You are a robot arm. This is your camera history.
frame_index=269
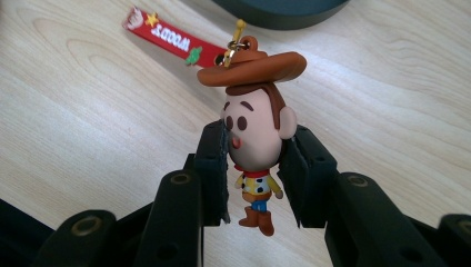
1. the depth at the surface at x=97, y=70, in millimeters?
194 millimeters
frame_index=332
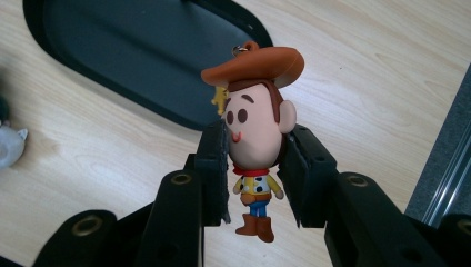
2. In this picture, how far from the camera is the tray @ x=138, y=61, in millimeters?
293 millimeters
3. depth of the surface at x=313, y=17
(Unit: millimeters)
311 millimeters
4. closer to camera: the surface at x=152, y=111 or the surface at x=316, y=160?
The surface at x=316, y=160
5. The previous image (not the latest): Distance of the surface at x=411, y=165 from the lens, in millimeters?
207 millimeters
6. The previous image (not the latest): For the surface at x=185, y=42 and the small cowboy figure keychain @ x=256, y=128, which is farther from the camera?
The surface at x=185, y=42
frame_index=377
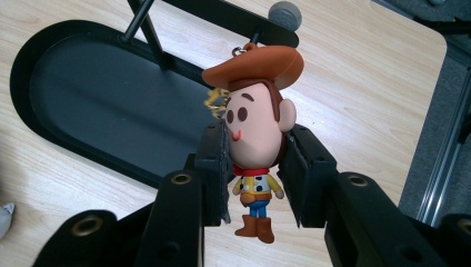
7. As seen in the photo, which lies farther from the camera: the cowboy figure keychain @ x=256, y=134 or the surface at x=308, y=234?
The surface at x=308, y=234
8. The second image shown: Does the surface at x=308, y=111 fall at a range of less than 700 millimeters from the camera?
Yes
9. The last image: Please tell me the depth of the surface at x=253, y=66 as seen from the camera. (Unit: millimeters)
90 millimeters
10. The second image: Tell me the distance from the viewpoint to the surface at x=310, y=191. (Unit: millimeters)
75 millimeters
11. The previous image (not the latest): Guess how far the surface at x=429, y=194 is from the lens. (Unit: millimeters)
1001 millimeters
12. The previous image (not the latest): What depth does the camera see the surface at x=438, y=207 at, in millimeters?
1006 millimeters
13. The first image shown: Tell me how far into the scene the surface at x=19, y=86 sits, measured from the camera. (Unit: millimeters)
193 millimeters
